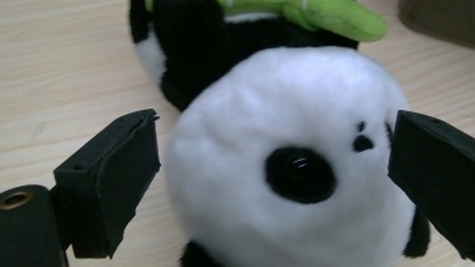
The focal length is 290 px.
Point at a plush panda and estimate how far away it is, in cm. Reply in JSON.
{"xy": [285, 198], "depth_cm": 11.0}
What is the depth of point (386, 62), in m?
0.271
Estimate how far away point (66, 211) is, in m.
0.063
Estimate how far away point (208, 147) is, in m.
0.122
